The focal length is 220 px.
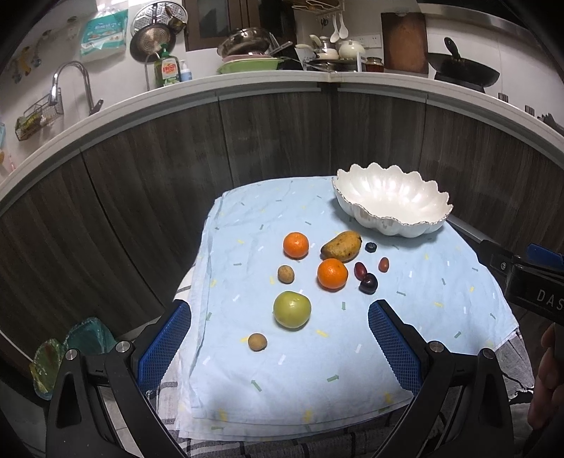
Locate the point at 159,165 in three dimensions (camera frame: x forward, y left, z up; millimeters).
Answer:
(488, 318, 195)

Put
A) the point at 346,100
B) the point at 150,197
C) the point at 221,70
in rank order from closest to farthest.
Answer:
the point at 150,197, the point at 346,100, the point at 221,70

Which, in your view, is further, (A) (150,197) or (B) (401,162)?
(B) (401,162)

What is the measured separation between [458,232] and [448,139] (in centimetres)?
28.5

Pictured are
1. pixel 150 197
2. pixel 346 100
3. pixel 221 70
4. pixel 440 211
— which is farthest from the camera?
pixel 221 70

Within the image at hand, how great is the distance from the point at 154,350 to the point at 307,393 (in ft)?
0.655

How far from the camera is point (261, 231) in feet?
1.436

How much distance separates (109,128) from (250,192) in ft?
1.397

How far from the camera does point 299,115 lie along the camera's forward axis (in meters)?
0.661

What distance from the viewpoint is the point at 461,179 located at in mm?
436

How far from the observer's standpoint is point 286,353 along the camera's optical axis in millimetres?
238

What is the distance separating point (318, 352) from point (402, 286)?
0.564 ft

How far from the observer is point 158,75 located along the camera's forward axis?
25.15 inches

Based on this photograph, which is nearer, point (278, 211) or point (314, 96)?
point (278, 211)

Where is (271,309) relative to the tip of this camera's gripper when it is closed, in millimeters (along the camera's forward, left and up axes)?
(163, 11, -64)

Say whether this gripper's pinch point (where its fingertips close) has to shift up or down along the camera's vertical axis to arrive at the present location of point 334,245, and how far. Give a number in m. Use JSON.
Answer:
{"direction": "up", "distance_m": 0.025}

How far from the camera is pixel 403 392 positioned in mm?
172

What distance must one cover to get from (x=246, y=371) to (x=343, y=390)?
11.6cm

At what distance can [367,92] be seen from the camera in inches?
21.85

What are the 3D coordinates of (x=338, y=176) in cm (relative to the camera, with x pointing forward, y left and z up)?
(48.9, -14.2, 15.0)

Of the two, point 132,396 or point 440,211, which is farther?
point 440,211

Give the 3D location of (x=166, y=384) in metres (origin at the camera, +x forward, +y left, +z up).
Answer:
(0.202, 0.144, -0.185)

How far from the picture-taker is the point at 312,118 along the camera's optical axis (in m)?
0.700

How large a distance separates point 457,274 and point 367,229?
20.9cm

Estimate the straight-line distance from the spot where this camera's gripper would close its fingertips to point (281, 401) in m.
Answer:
0.156

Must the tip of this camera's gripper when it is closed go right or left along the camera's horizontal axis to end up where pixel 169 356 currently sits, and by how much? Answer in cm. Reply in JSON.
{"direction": "left", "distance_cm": 4.8}

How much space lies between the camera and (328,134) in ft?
2.559
